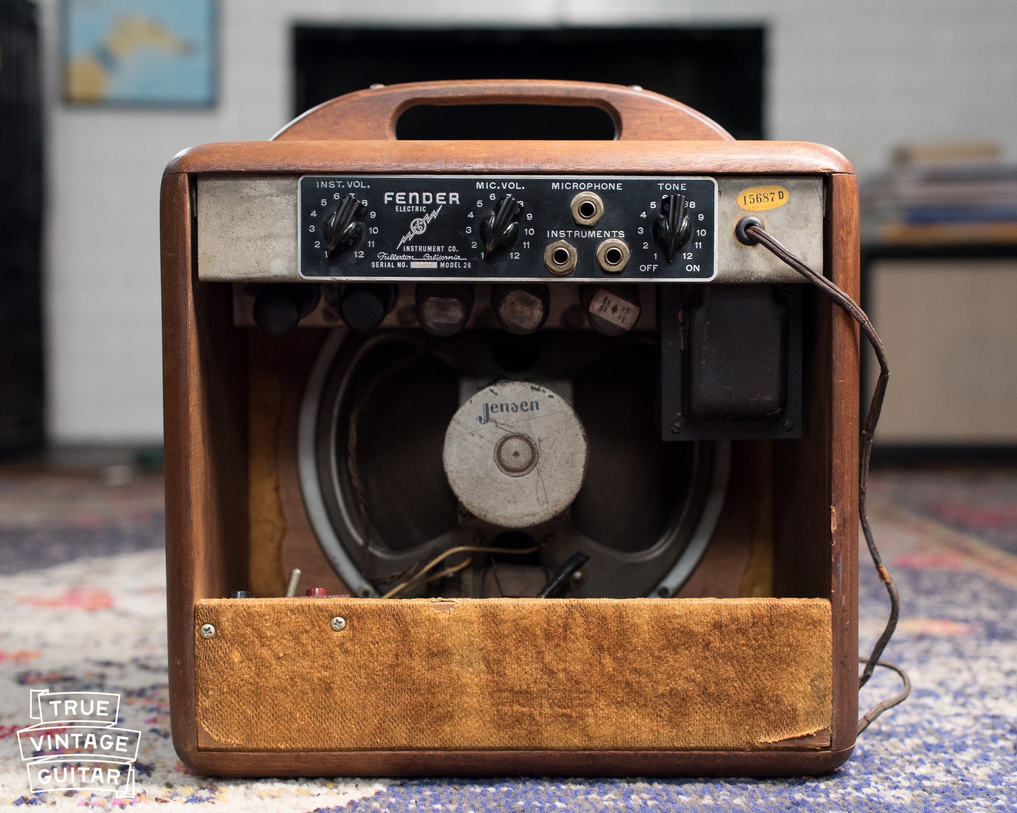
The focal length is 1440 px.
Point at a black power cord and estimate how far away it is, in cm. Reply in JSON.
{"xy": [872, 416], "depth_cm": 80.7}
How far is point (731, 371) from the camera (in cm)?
80.6
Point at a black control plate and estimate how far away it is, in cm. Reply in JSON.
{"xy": [460, 208], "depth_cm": 78.0}
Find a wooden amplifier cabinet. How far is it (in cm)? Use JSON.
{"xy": [502, 651], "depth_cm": 78.1}
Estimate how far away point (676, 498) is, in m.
0.945
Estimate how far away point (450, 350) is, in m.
0.913
